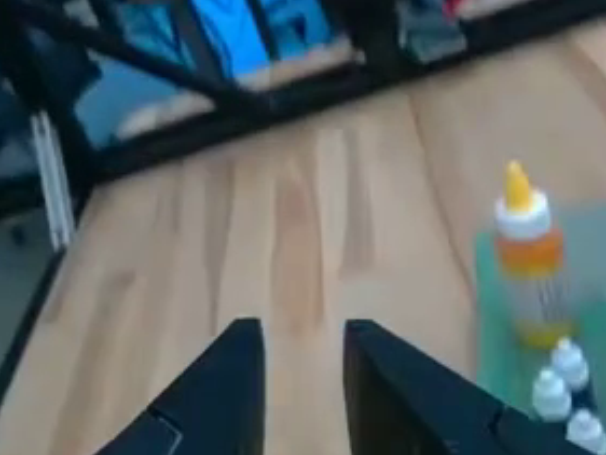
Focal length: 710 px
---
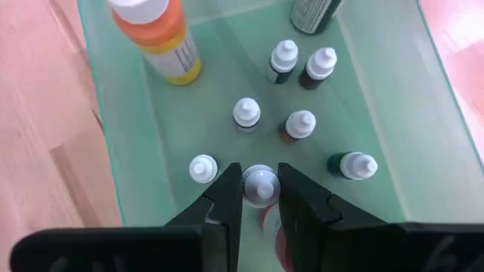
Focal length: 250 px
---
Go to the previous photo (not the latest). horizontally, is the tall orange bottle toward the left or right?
Right.
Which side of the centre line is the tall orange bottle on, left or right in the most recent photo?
Left.
